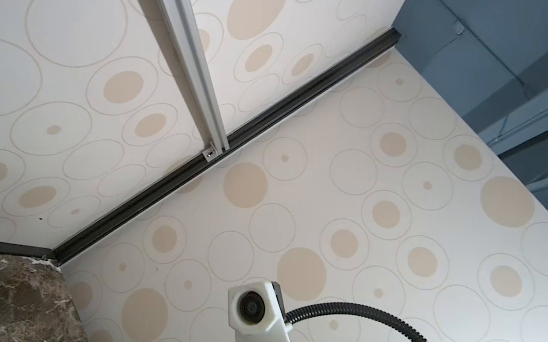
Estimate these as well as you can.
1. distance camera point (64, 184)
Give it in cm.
approx. 50.5 centimeters
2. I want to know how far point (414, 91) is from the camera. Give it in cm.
approx. 83.4 centimeters
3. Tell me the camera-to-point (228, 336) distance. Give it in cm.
approx. 64.7 centimeters
